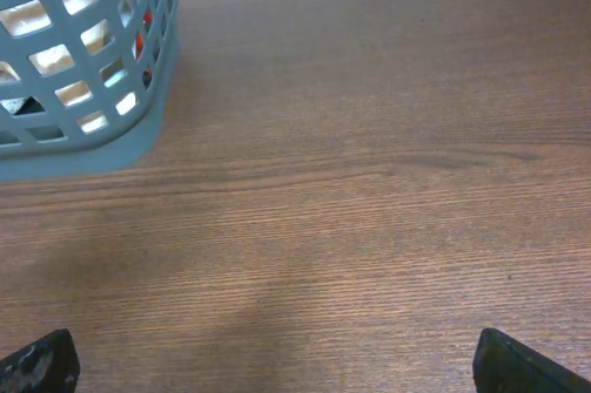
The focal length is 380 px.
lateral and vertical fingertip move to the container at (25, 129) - 16.3 centimetres to the left / 1.8 centimetres up
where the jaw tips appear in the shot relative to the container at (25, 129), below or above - below
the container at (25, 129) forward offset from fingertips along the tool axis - 16.6 centimetres
